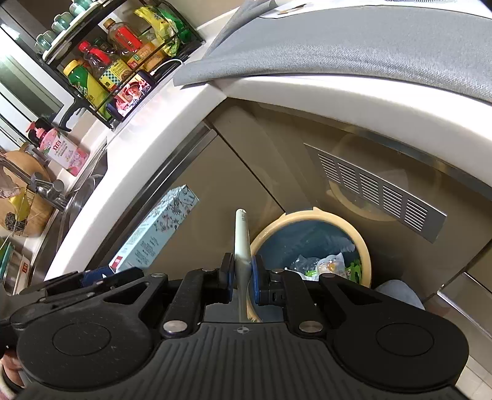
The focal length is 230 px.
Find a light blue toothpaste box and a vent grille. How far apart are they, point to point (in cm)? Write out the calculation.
Light blue toothpaste box: at (154, 231), depth ≈ 23.9 cm
Vent grille: at (414, 213), depth ≈ 23.9 cm
Offset in the image plane ≈ 31.9 cm
Depth offset = 23.9 - 23.9 = 0.0 cm
Total distance = √(offset in the image plane² + depth offset²) = √(31.9² + 0.0²) = 31.9 cm
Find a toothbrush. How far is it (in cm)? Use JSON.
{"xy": [241, 268], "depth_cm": 12.5}
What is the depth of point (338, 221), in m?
0.444
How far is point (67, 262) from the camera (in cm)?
30.0
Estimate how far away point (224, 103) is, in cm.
34.8
